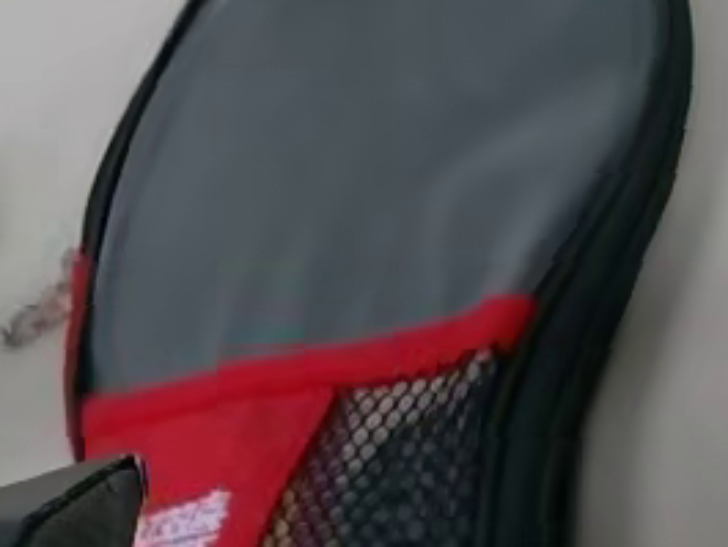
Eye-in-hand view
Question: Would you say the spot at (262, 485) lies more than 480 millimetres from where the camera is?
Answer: No.

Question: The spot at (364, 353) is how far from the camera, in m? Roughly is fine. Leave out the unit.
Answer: 0.22

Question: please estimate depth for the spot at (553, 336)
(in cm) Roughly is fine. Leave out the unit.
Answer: 20

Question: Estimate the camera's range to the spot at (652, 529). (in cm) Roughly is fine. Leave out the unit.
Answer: 19

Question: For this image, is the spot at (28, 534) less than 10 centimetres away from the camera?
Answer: Yes.

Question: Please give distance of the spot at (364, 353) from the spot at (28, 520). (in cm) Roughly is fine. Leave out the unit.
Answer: 14

